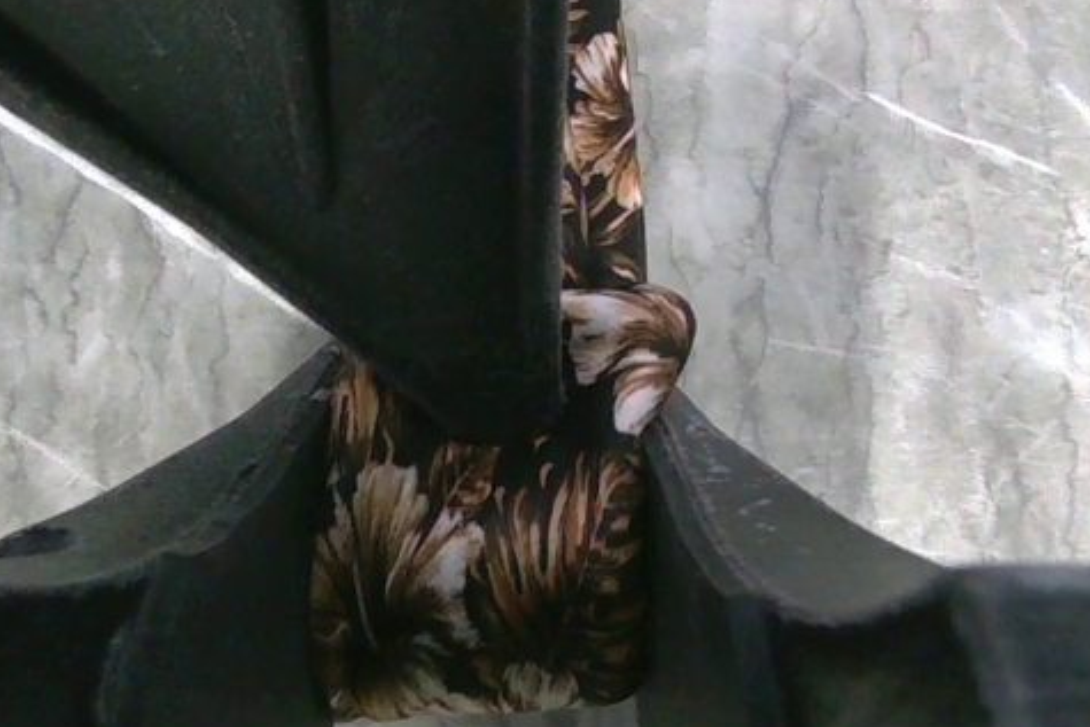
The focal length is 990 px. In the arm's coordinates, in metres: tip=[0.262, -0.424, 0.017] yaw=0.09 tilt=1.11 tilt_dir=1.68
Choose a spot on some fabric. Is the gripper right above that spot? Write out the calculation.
Fabric: at (478, 556)
Going straight down, the gripper lands at: (498, 367)
Gap right in the picture ≈ 0.001 m
Gap up in the picture ≈ -0.024 m
Picture right, in the arm's axes = (cos(yaw), sin(yaw)) = (cos(0.09), sin(0.09)) = (0.996, 0.090)
Picture up, in the arm's axes = (-sin(yaw), cos(yaw)) = (-0.090, 0.996)
Move = gap right × picture right + gap up × picture up = 0.001 × (0.996, 0.090) + (-0.024) × (-0.090, 0.996) = (0.003, -0.024) m
Target = tip + move = (0.262, -0.424) + (0.003, -0.024) = (0.265, -0.448) m
Length of the move = √(0.003² + (-0.024)²) = 0.024 m
Lined up (within 0.02 m)? 0.024 ≥ 0.02, so no
